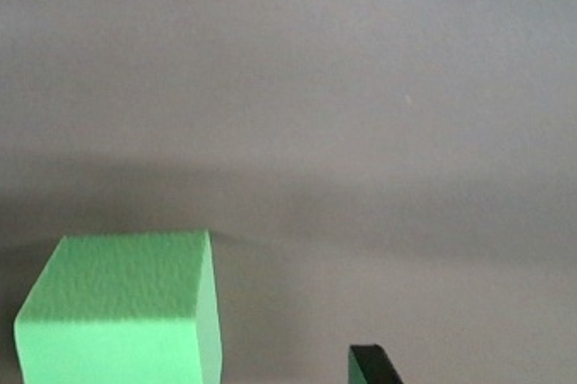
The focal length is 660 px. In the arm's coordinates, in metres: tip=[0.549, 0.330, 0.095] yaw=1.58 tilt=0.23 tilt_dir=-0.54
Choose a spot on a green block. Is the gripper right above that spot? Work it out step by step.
Green block: at (118, 318)
Where the gripper would land: (200, 192)
Error right in the picture ≈ -0.019 m
Error up in the picture ≈ -0.017 m
Picture right, in the arm's axes = (cos(yaw), sin(yaw)) = (cos(1.58), sin(1.58)) = (-0.009, 1.000)
Picture up, in the arm's axes = (-sin(yaw), cos(yaw)) = (-1.000, -0.009)
Move = error right * picture right + error up * picture up = -0.019 * (-0.009, 1.000) + (-0.017) * (-1.000, -0.009) = (0.017, -0.019) m
Goal = tip + move = (0.549, 0.330) + (0.017, -0.019) = (0.566, 0.311) m
Distance to move = sqrt(0.017^2 + (-0.019)^2) = 0.025 m
Lined up (within 0.02 m)? 0.025 >= 0.02, so no
